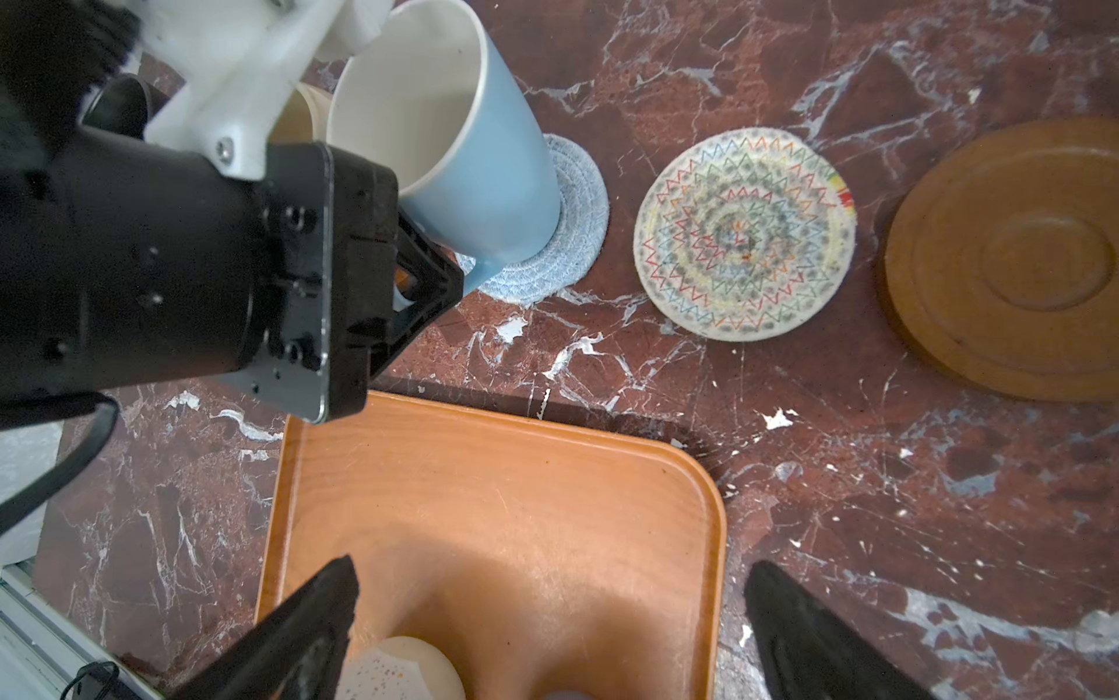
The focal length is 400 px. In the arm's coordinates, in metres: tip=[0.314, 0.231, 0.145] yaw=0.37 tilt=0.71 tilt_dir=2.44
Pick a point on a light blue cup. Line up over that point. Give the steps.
Light blue cup: pixel (478, 152)
Going straight down, the gripper lands at: (632, 484)
Gap right in the image: about -0.033 m
Gap up in the image: about 0.127 m
Image right, in the arm's axes = (cos(yaw), sin(yaw)) = (cos(0.37), sin(0.37)) = (0.932, 0.362)
Image up, in the arm's axes = (-sin(yaw), cos(yaw)) = (-0.362, 0.932)
Move = gap right * image right + gap up * image up = -0.033 * (0.932, 0.362) + 0.127 * (-0.362, 0.932) = (-0.077, 0.106) m
Goal = tip + move = (0.314, 0.231) + (-0.077, 0.106) = (0.237, 0.337) m
Length of the move = sqrt((-0.077)^2 + 0.106^2) = 0.131 m
Lined up already (within 0.02 m)? 0.131 >= 0.02, so no
